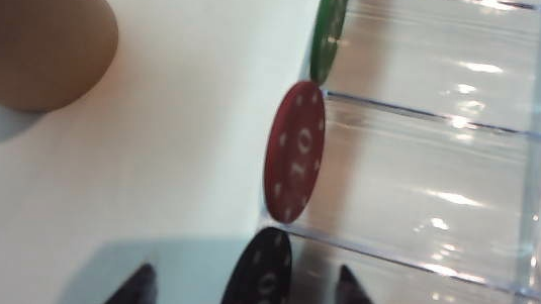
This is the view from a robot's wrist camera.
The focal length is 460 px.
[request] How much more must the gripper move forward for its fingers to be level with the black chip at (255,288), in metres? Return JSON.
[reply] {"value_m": 0.005}
